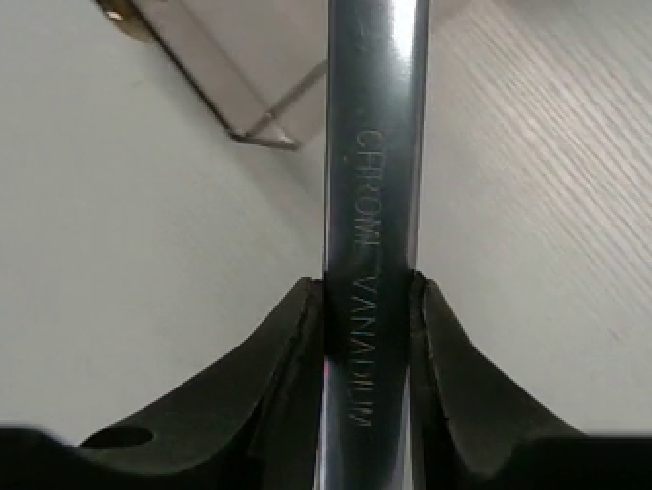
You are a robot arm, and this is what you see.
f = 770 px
depth from camera for the point at <508, 178> Answer: 35.7 cm.
Camera-to-point at <172, 123> range? Answer: 39.2 cm.
I'd like to know the distance between the point at <459, 112> and the point at <172, 123>. Answer: 14.4 cm.
So how far away from us is the point at <47, 112> in this picture? Answer: 40.7 cm.
What is the direct line distance between the point at <26, 112> and the point at <508, 178>? Answer: 25.0 cm.
The point at <81, 40> is how far from the camera? Answer: 40.2 cm.
how far away is the point at <26, 112> from the camera in this shot Answer: 40.9 cm.
